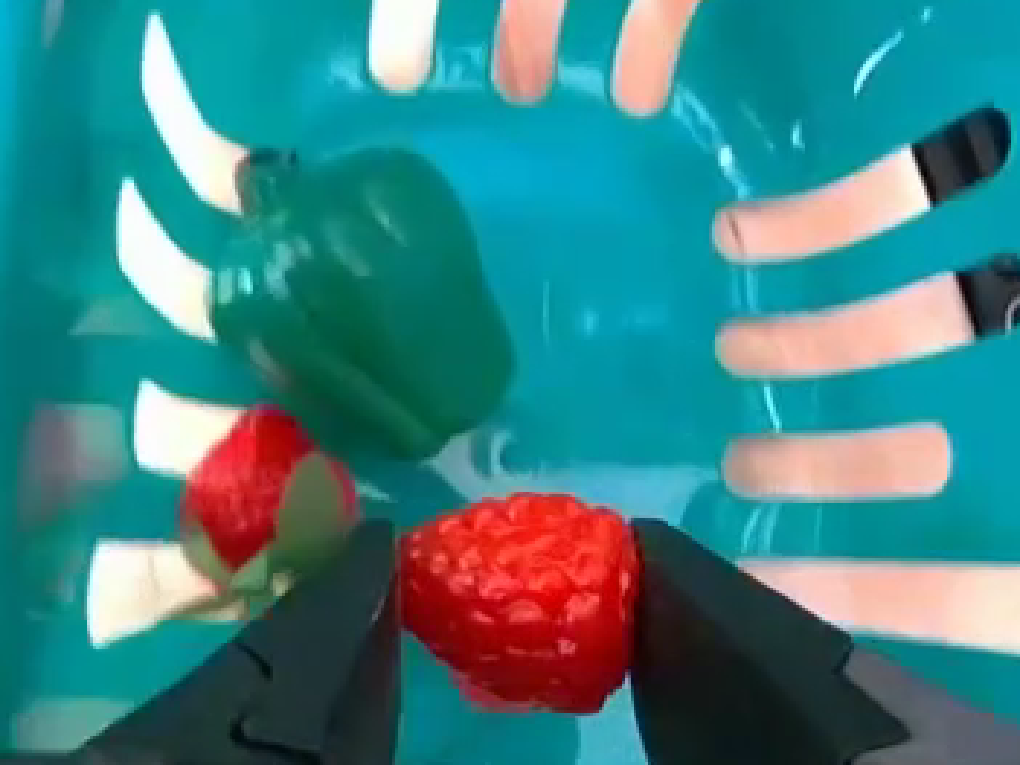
Q1. Looking at the dark green pepper located at (364, 327), how wide is it? Answer in inches. Leave out the unit.
A1. 1.9

Q2. How much distance separates the camera from the dark green pepper located at (364, 327)? Answer in inches. Leave out the unit.
A2. 6.4

